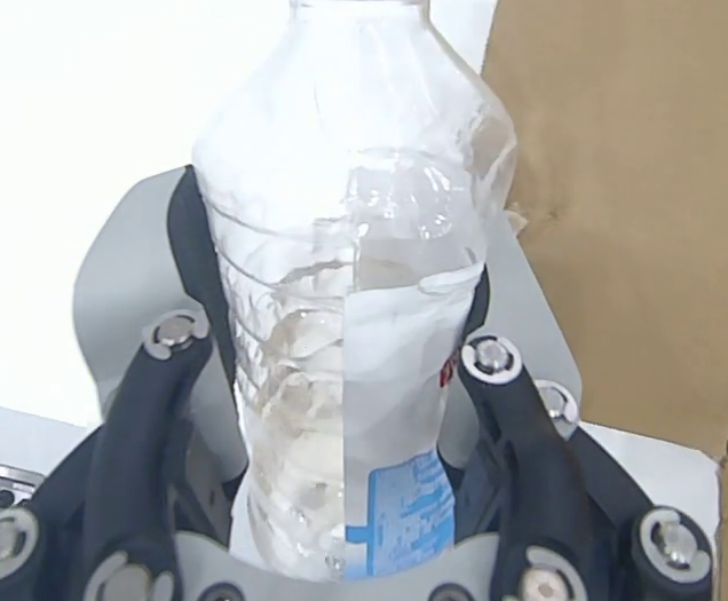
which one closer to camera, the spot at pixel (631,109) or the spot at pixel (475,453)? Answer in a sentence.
Of the spot at pixel (631,109) and the spot at pixel (475,453), the one in front from the camera's view is the spot at pixel (475,453).

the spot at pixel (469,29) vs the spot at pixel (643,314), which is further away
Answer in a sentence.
Between the spot at pixel (469,29) and the spot at pixel (643,314), the greater distance from the camera belongs to the spot at pixel (469,29).

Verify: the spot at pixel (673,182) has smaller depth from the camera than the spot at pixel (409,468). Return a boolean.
false

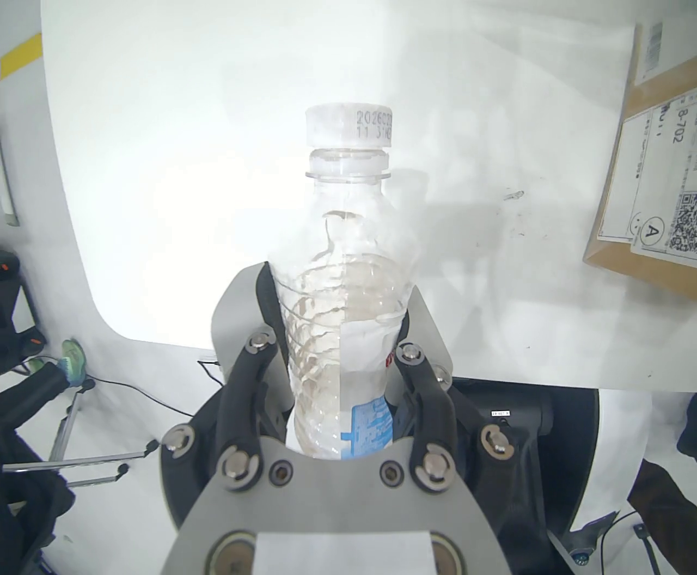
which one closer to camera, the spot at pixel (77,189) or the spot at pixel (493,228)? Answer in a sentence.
Of the spot at pixel (77,189) and the spot at pixel (493,228), the one in front from the camera's view is the spot at pixel (493,228).

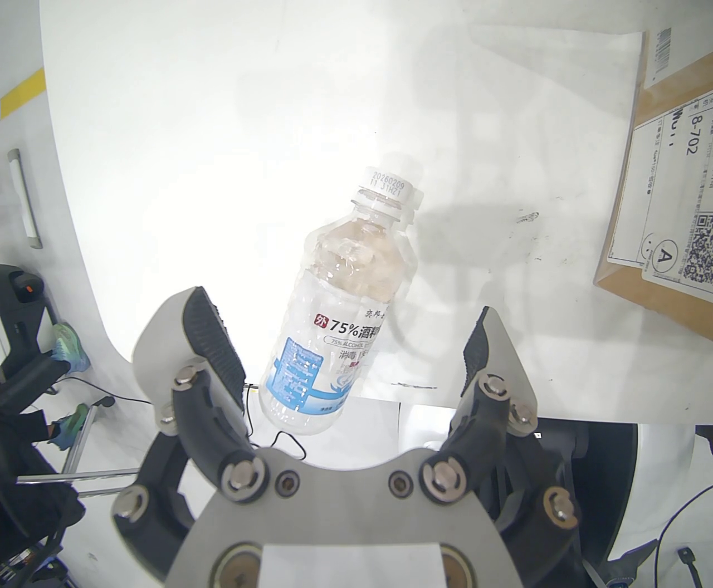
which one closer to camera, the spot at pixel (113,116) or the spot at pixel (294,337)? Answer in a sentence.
Of the spot at pixel (113,116) and the spot at pixel (294,337), the one in front from the camera's view is the spot at pixel (294,337).

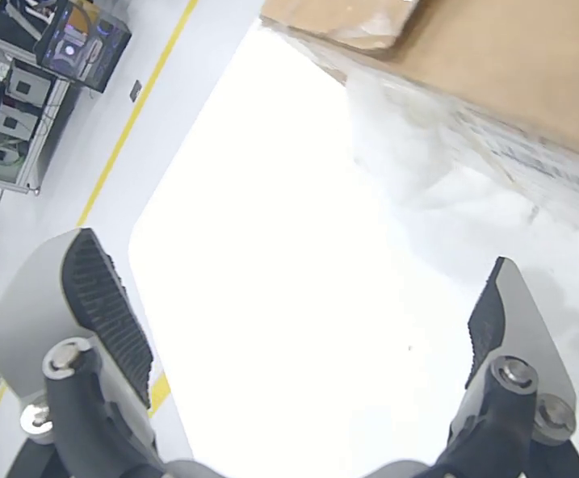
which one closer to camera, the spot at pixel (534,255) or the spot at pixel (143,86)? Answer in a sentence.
Of the spot at pixel (534,255) and the spot at pixel (143,86), the one in front from the camera's view is the spot at pixel (534,255).

